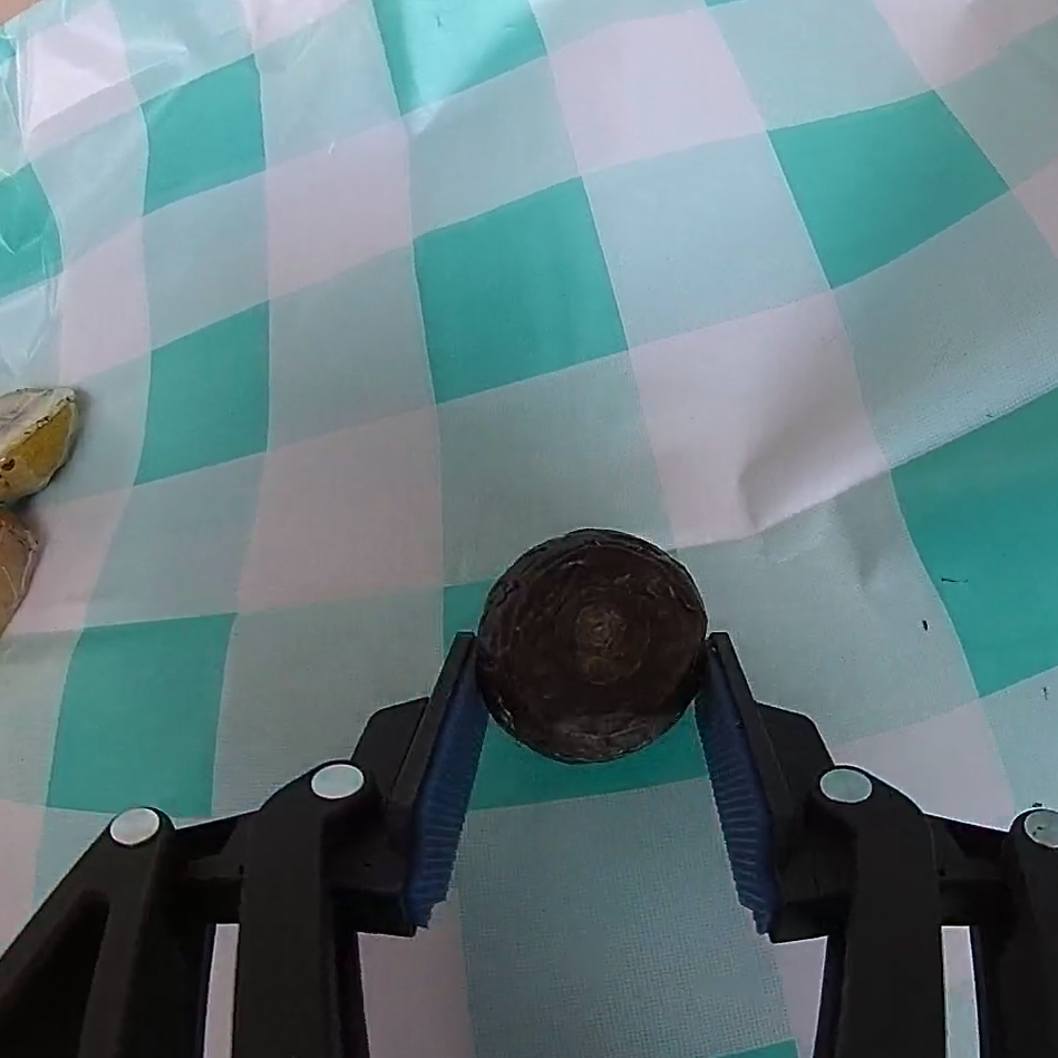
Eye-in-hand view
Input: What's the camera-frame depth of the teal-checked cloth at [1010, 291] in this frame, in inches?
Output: I'd estimate 5.0 inches.
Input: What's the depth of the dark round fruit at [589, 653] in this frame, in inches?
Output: I'd estimate 4.2 inches.
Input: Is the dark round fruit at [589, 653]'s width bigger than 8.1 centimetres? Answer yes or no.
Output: No
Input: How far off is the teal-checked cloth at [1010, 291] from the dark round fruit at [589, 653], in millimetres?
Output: It's about 118 millimetres.
